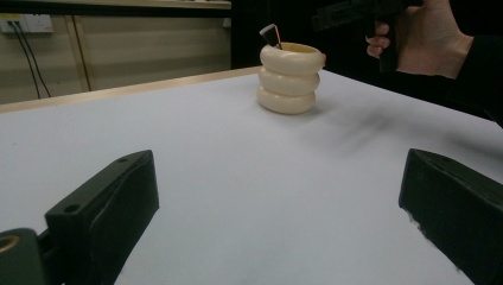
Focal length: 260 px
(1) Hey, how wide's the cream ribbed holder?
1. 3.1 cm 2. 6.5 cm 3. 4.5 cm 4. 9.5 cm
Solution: 4.
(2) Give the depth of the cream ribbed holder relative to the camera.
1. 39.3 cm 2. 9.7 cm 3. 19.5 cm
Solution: 1.
